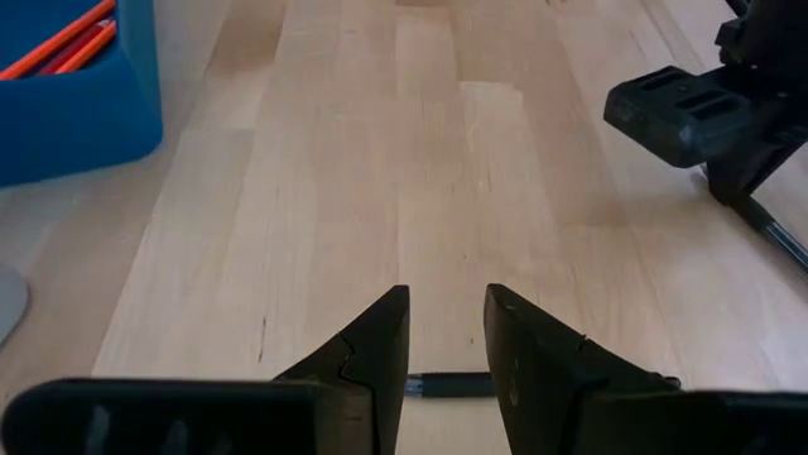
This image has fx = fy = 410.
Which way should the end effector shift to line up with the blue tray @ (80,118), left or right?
left
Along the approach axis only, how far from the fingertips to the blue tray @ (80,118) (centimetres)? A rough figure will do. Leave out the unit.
12
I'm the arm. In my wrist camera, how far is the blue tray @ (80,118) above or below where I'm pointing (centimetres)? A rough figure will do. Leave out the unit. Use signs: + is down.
-4
